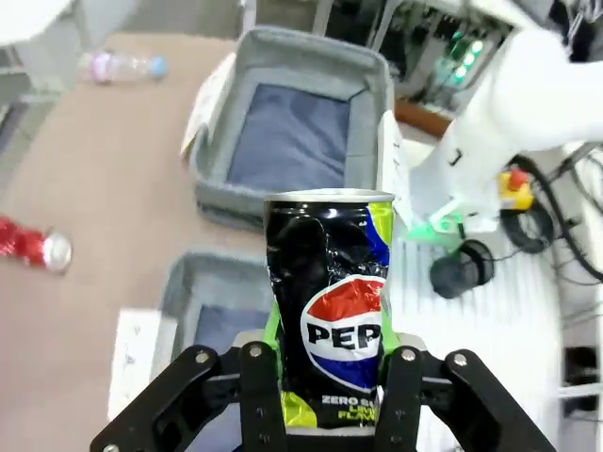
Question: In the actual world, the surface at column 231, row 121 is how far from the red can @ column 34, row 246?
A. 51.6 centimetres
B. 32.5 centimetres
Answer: B. 32.5 centimetres

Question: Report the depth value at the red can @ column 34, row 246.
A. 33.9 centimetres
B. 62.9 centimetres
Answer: A. 33.9 centimetres

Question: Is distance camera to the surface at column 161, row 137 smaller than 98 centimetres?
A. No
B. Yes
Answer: B. Yes

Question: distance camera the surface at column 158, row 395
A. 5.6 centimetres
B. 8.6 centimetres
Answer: B. 8.6 centimetres

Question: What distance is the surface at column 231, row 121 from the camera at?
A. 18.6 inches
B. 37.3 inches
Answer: A. 18.6 inches

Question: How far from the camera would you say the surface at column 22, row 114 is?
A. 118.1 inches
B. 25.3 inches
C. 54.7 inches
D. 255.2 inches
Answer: C. 54.7 inches

